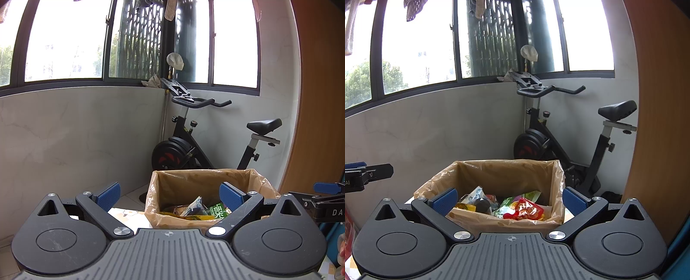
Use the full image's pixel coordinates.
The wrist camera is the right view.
### Camera-to-spot at pixel column 602, row 178 range (metres)? Roughly is fine. Number only.
1.1

### the depth at the spot at pixel column 569, row 65 (metres)? Roughly is fine. Number only.
1.3

### Tell me how much more distant the spot at pixel column 429, row 158 is than the tan crinkled plastic bag at column 496, row 172. (Unit: metres) Roughly is fine. Number only.
0.7

